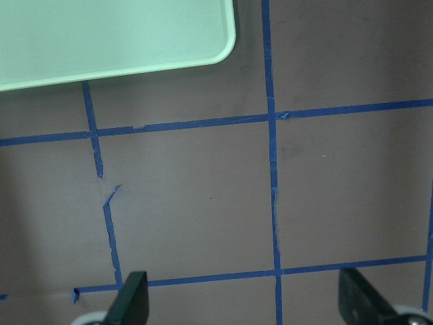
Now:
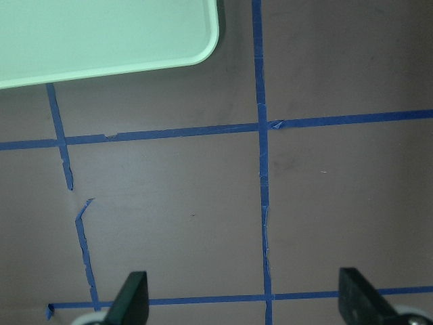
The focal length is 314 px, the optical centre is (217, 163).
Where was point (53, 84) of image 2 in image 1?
[87, 82]
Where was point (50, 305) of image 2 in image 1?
[76, 290]
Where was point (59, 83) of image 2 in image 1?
[93, 81]
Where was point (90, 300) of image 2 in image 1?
[114, 282]
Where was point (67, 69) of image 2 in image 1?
[102, 68]
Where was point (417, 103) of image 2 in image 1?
[399, 95]
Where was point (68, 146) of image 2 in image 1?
[99, 137]
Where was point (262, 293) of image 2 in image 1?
[272, 268]
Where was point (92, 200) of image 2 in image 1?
[119, 186]
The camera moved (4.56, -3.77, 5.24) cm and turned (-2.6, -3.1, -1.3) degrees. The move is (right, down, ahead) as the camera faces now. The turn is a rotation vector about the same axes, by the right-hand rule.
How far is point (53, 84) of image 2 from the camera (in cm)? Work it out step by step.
Match in image 1: (87, 82)
Lens distortion: small
With the camera's turn undone = (87, 82) rotated by (2.6, 3.1, 1.3) degrees = (107, 66)
Shift in x = 107 - 53 = 54 px
Pixels from centre = 107 - 217 = -110 px
Depth = (focal length * move right - pixels from centre * move ahead) / shift = (314 * 4.56 - (-110) * 5.24) / 54 = (1431.84 - (-576.4)) / 54 = 2008.24 / 54 = 37.2 cm
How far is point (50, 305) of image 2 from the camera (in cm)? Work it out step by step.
Match in image 1: (76, 290)
Lens distortion: small
With the camera's turn undone = (76, 290) rotated by (2.6, 3.1, 1.3) degrees = (96, 268)
Shift in x = 96 - 50 = 46 px
Pixels from centre = 96 - 217 = -121 px
Depth = (focal length * move right - pixels from centre * move ahead) / shift = (314 * 4.56 - (-121) * 5.24) / 46 = (1431.84 - (-634.04)) / 46 = 2065.88 / 46 = 44.9 cm
